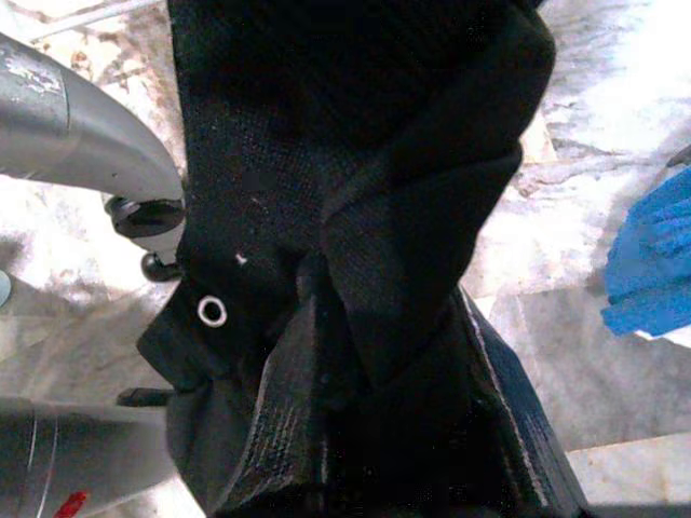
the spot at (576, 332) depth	854 mm
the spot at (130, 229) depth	480 mm
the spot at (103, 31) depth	990 mm
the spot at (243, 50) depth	66 mm
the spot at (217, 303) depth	116 mm
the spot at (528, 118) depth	65 mm
